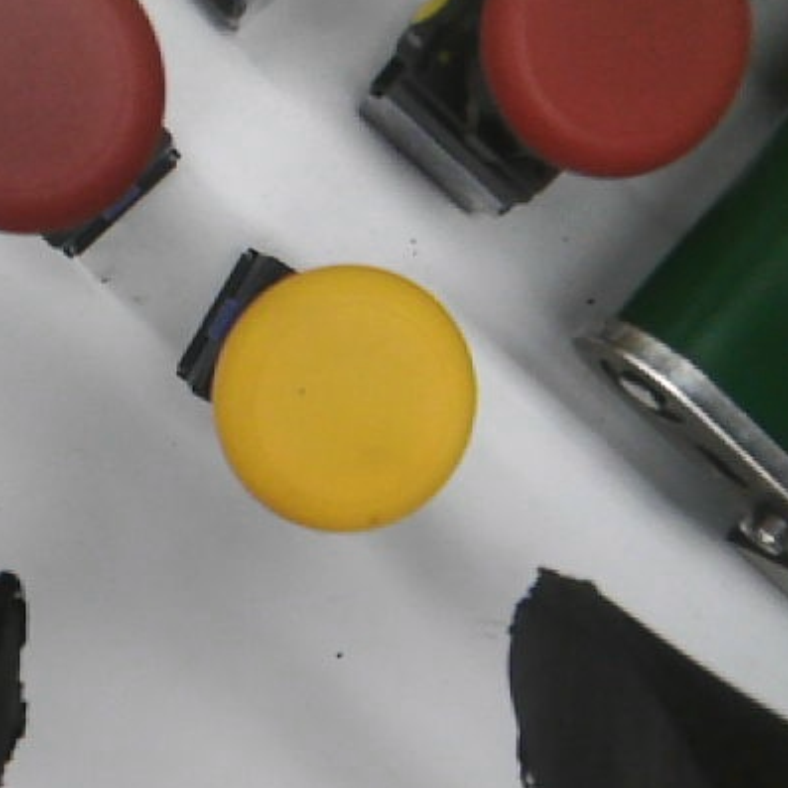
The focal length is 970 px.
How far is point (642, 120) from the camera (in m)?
0.135
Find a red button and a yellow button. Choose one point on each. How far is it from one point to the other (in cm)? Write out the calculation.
Red button: pixel (16, 98), depth ≈ 12.6 cm
Yellow button: pixel (346, 384), depth ≈ 13.6 cm
Offset in the image plane ≈ 5.6 cm
Depth offset = 13.6 - 12.6 = 1.0 cm
Straight-line distance = √(offset in the image plane² + depth offset²) = √(5.6² + 1.0²) = 5.7 cm
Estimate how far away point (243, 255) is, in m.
0.197
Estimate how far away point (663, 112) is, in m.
0.135
